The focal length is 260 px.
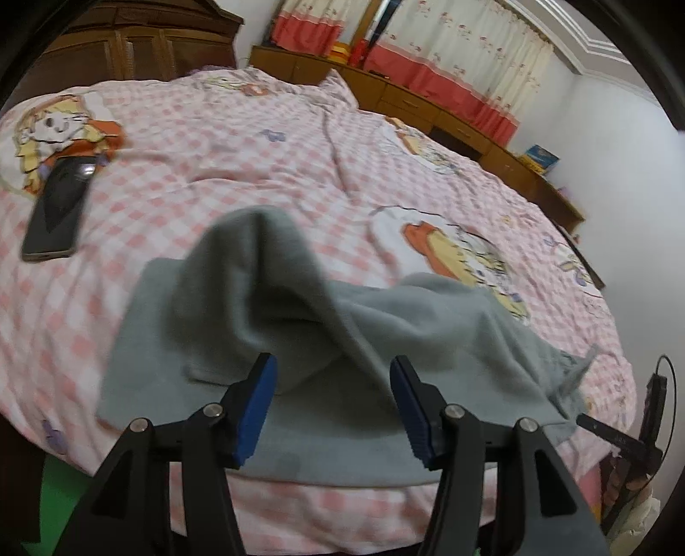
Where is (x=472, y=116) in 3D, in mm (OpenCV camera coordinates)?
(1419, -1765, 1927)

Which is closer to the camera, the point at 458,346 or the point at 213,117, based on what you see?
the point at 458,346

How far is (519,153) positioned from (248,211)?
3347 mm

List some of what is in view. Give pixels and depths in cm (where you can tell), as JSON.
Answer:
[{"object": "bed", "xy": [266, 171], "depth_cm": 36.2}, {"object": "phone", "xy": [58, 214]}]

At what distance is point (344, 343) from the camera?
163 millimetres

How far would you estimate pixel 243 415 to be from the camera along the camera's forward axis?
0.239 ft

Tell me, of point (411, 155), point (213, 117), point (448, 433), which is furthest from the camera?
point (411, 155)

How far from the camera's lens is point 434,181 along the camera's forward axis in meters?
0.569

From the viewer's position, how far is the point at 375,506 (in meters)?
0.146

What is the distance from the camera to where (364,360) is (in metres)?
0.168

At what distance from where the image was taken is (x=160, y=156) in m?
0.272

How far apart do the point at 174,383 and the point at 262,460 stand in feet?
0.253

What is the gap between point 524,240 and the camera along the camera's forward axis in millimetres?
626

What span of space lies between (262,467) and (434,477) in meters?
0.138

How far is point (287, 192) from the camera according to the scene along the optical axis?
358 mm

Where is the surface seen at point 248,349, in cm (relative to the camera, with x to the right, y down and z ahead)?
(-5.0, 3.5, 15.2)

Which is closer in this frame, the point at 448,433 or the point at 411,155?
the point at 448,433

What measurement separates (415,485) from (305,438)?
100 millimetres
